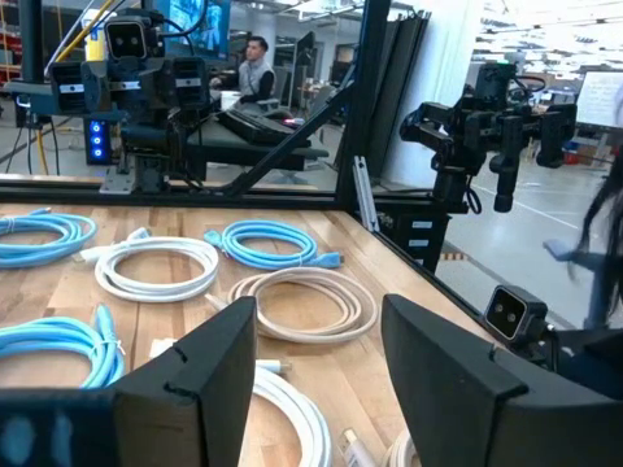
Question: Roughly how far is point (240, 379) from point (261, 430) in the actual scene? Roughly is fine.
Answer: 18 centimeters.

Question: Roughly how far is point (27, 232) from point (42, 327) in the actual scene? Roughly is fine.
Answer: 18 centimeters.

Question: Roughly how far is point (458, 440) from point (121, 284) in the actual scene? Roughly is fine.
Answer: 33 centimeters.

